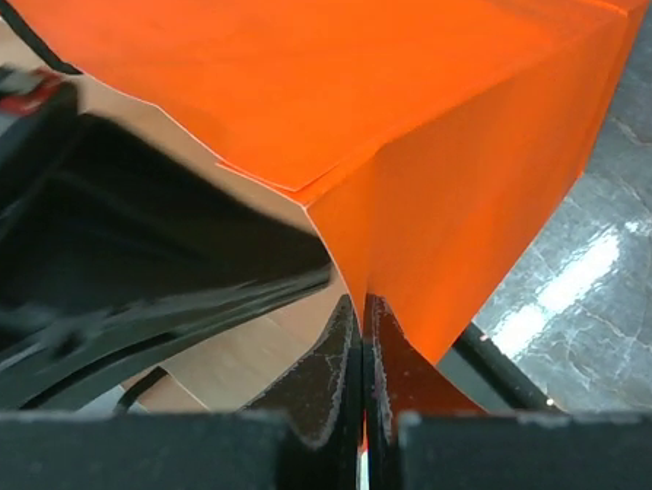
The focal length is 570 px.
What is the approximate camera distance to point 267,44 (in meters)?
0.162

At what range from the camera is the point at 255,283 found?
160mm

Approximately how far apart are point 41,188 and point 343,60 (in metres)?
0.085

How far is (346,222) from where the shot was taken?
0.127m

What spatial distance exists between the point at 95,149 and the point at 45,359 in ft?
0.200

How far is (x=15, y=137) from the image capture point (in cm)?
13.1

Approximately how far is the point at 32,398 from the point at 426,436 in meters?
0.123

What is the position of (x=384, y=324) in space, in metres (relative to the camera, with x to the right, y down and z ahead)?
(0.012, 0.016, 0.116)

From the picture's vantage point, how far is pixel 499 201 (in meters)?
0.208

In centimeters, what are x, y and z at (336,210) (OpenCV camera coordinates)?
(0.2, -0.7, 12.2)

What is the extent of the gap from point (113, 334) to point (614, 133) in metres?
0.308

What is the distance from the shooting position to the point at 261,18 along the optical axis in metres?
0.175

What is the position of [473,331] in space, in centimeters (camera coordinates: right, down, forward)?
(10.9, 6.4, 41.4)

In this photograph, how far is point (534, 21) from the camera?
0.211m

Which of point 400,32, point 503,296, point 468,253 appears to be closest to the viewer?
point 400,32

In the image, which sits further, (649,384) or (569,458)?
(649,384)

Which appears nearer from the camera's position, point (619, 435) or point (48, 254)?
point (619, 435)

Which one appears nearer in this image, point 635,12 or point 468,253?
point 468,253

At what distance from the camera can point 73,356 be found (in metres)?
0.132

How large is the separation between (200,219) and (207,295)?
0.025 meters

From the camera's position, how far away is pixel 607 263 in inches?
13.82

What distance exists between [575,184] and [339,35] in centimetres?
23.6

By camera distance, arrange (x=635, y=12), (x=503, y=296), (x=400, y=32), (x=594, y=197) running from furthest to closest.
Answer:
1. (x=503, y=296)
2. (x=594, y=197)
3. (x=635, y=12)
4. (x=400, y=32)
